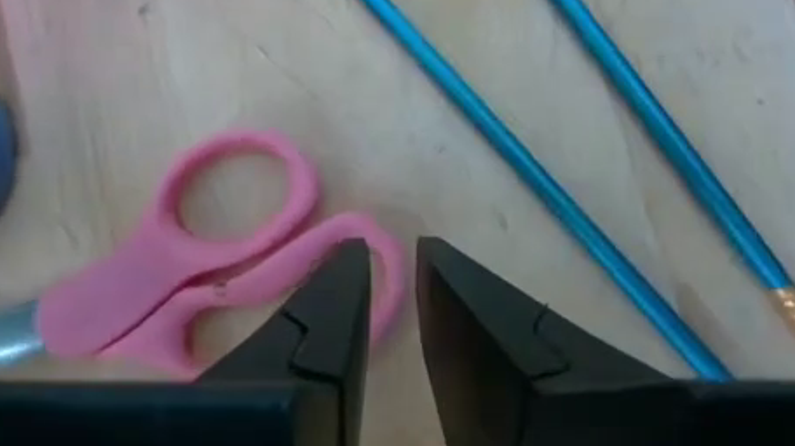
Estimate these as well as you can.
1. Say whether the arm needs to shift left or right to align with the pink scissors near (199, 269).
left
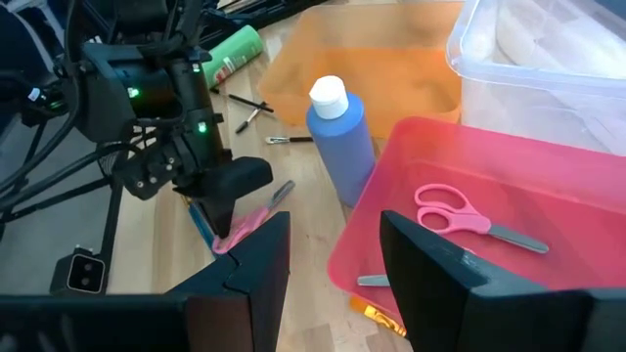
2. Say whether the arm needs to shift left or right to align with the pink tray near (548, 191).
right
